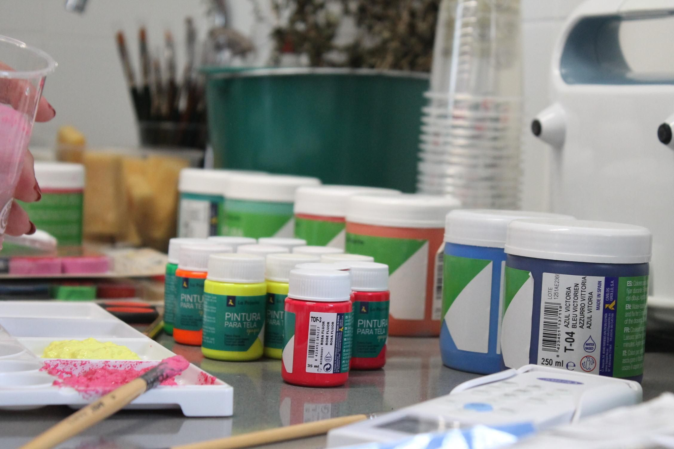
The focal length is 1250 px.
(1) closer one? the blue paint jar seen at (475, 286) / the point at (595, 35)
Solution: the blue paint jar seen at (475, 286)
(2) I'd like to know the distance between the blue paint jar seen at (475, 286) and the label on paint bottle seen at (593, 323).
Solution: roughly 9.4 cm
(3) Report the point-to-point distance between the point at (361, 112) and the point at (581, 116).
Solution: roughly 28.6 cm
